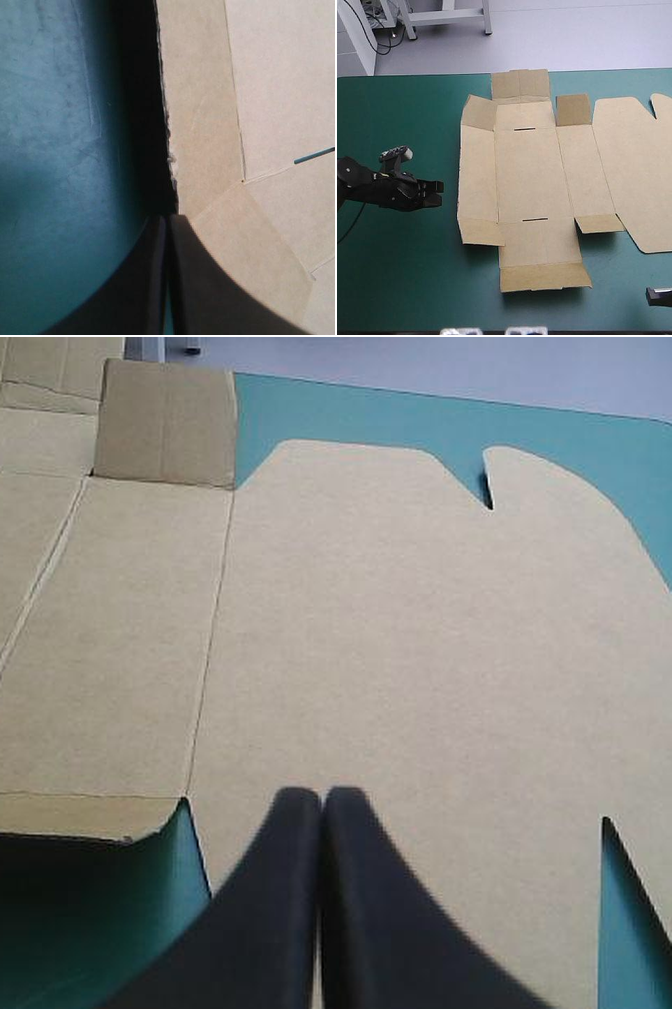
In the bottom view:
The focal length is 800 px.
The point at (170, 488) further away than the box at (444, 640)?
yes
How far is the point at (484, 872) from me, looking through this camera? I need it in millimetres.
about 317 mm
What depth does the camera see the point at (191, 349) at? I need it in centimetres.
about 262.8 cm
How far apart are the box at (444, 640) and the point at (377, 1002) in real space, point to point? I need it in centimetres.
about 35.9 cm
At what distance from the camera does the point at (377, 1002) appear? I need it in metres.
about 0.069 m
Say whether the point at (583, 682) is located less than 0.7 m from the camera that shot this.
yes
